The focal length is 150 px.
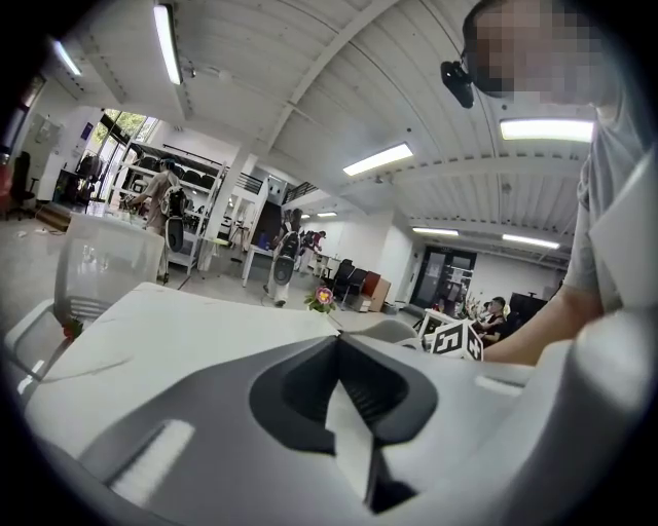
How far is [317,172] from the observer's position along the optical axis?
11.382 feet

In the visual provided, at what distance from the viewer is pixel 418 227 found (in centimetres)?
373.9

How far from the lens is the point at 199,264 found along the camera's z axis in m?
2.499

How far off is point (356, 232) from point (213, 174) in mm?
4011

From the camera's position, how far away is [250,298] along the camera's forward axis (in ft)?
7.431

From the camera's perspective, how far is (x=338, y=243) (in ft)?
17.371

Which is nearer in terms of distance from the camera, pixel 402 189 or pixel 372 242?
pixel 402 189

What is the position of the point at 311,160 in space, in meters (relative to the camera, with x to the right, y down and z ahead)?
(-0.460, -2.211, 3.046)

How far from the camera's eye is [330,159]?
2.823 meters

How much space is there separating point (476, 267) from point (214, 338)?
5.527 metres

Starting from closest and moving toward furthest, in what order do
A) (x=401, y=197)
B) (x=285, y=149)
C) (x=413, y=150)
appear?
(x=413, y=150) < (x=285, y=149) < (x=401, y=197)

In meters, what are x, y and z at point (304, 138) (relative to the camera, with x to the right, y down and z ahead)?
(-0.489, -2.221, 2.342)

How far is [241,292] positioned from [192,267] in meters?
1.234

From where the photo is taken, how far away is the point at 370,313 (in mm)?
3689

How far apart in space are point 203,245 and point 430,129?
4.083m

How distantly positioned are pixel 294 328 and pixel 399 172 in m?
3.000

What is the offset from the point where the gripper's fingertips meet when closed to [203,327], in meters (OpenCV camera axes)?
(-0.334, 0.115, 0.197)

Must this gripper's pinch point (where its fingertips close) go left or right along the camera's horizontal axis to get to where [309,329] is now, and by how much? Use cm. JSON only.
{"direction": "left", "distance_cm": 8.8}

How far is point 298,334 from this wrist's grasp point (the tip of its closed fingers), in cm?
42.6

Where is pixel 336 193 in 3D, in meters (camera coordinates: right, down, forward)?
(0.127, -1.785, 3.902)

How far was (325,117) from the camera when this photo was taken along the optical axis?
5.770 ft

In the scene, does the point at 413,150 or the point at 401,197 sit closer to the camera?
the point at 413,150

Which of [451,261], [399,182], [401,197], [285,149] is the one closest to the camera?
[399,182]

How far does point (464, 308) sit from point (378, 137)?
333.1cm

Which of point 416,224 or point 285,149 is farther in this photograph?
point 416,224

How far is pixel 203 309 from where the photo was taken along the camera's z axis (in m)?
0.375

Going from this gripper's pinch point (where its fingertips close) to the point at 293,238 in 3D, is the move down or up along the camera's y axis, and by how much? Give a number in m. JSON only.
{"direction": "up", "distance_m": 0.418}
